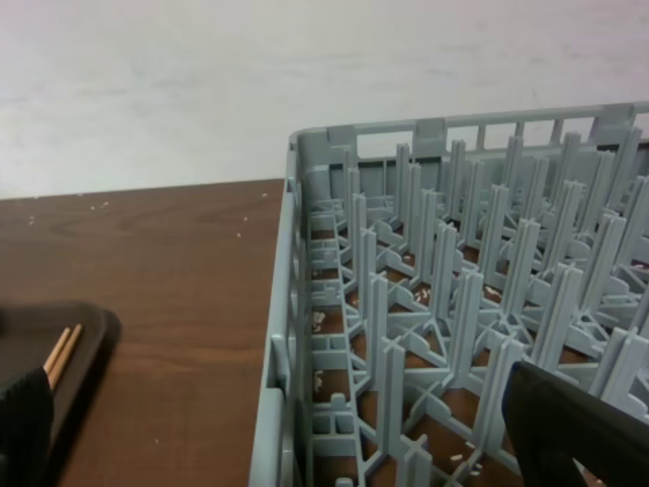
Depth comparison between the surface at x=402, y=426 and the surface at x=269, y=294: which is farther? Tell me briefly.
The surface at x=269, y=294.
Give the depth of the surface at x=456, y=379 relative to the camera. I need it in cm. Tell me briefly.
Depth: 28.4cm.
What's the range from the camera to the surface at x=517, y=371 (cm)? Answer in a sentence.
It's roughly 9.2cm from the lens.
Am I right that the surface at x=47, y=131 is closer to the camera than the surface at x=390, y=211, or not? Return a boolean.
false
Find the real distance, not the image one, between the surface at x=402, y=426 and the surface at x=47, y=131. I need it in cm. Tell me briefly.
Around 58.8cm.
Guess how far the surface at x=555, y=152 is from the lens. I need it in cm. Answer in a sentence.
The camera is 49.4cm from the surface at x=555, y=152.
